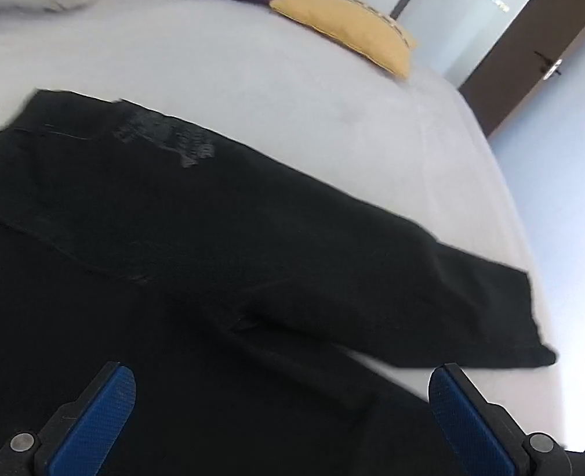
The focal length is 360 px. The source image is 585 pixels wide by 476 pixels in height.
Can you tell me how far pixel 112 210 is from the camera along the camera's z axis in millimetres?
306

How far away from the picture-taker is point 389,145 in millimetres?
662

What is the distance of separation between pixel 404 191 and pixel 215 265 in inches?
14.83

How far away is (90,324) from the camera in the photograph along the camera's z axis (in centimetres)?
23.6

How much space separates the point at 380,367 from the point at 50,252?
313mm

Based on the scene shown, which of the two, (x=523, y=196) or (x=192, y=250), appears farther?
(x=523, y=196)

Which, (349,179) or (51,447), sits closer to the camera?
(51,447)

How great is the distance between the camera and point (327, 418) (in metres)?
0.267

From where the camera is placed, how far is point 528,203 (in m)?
1.619

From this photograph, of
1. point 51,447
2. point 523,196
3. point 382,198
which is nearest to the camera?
point 51,447

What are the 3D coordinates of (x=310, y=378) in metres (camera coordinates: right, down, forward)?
(0.015, 0.115, 0.281)

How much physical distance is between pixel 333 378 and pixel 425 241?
0.257 metres

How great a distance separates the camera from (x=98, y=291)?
0.254 m

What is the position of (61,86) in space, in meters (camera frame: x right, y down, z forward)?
(-0.333, -0.231, 0.413)

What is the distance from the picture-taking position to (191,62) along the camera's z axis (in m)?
0.573

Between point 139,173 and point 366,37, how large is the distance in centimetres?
94.2

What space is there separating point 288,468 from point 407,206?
43.3cm

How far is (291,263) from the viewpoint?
35.9 centimetres

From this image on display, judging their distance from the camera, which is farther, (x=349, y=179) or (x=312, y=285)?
(x=349, y=179)

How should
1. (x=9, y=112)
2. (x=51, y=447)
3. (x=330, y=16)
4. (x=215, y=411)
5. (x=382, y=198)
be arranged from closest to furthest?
(x=51, y=447) → (x=215, y=411) → (x=9, y=112) → (x=382, y=198) → (x=330, y=16)

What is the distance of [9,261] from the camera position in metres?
0.230

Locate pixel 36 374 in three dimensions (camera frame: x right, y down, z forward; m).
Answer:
(-0.182, 0.092, 0.194)

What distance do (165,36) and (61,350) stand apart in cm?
63.7
